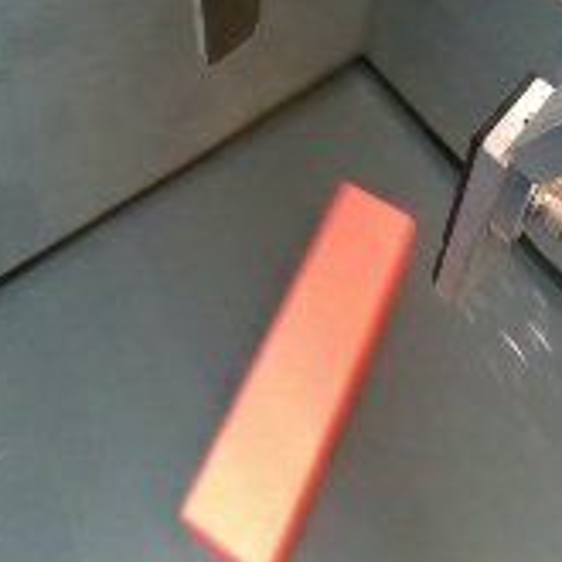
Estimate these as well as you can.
Q1. Tell me how much more distant pixel (x=355, y=468) is than pixel (x=468, y=233).
A1. 12.8 centimeters

Q2. From where this photo was taken, how far away is pixel (x=526, y=11)?
A2. 29.2 centimeters

Q3. Distance of pixel (x=516, y=11) from the lens?
A3. 29.6 centimeters

Q4. Estimate how far from the lens pixel (x=318, y=447) is.
A4. 22.4 centimeters

Q5. Of the two, pixel (x=260, y=498) and pixel (x=28, y=42), which is closest to the camera?
A5. pixel (x=260, y=498)

